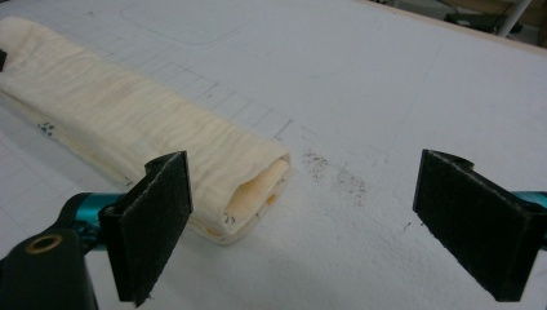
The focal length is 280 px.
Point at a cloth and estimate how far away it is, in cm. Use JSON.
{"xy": [116, 116], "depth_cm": 18.5}
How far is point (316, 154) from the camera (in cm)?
20.0
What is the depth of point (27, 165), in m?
0.182
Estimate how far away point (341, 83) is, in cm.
25.8
